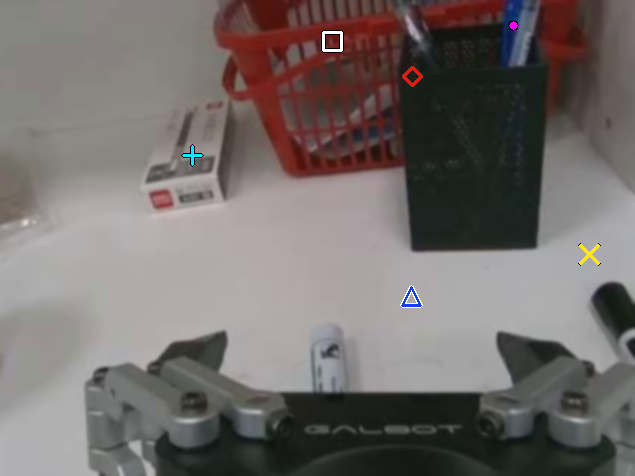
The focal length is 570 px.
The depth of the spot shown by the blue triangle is 0.308 m.
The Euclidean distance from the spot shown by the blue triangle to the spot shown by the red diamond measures 0.116 m.
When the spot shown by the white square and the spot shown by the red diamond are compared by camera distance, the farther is the spot shown by the white square.
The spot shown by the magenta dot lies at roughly 0.299 m from the camera.
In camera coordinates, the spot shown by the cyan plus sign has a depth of 0.434 m.
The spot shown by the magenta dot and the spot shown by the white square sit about 0.106 m from each other.
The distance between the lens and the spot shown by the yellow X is 0.310 m.
